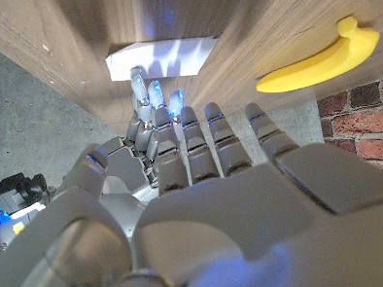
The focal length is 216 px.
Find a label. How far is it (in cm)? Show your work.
Position in the image: (159, 58)
Edge pixels: (106, 64), (209, 55)
Size in the image = √((209 - 106)² + (64 - 55)²) = 103 px
True size ≈ 11.2 cm
Depth = focal length · true size / size in the image = 216 · 11.2 / 103 = 23.5 cm
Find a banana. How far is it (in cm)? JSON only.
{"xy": [319, 63], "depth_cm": 27.6}
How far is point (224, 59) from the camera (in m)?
0.27
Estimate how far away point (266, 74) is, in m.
0.35
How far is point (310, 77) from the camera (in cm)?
29.2
